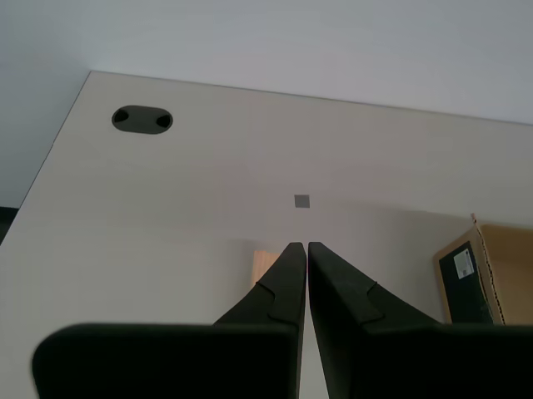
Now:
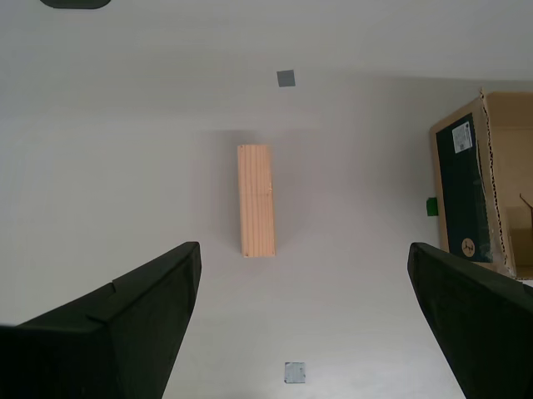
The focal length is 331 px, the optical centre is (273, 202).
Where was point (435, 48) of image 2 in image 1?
[431, 190]
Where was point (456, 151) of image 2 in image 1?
[460, 277]
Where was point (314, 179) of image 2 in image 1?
hidden
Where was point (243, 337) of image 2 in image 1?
out of view
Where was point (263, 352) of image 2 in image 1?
out of view
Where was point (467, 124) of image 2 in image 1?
[467, 251]
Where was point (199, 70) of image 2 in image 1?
[228, 187]
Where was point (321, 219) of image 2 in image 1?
hidden
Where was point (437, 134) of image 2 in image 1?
[440, 261]
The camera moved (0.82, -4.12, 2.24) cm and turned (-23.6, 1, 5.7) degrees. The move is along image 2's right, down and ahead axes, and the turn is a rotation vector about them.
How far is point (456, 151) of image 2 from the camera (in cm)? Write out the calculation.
Same point in image 1: (460, 277)
Lens distortion: small
With the camera's turn undone = (460, 277) rotated by (23.6, -1, -5.7) degrees = (453, 120)
Parallax in y = 120 − 151 = -31 px
Pixels from centre = 120 − 202 = -82 px
Depth = (focal length × move down − pixels from centre × move ahead) / parallax = (331 × (-4.12) − (-82) × 2.24) / (-31) = (-1363.72 − (-183.68)) / (-31) = -1180.04 / (-31) = 38.1 cm
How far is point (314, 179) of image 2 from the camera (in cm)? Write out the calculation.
Same point in image 1: hidden, so can't triangulate
Depth ≈ 42.7 cm
